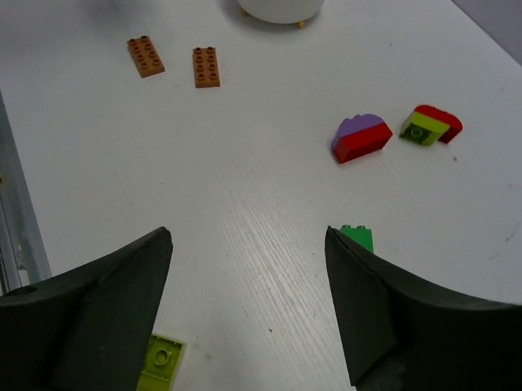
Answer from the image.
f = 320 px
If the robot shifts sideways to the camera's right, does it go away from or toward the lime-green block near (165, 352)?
away from
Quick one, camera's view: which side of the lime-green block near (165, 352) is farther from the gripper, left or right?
left
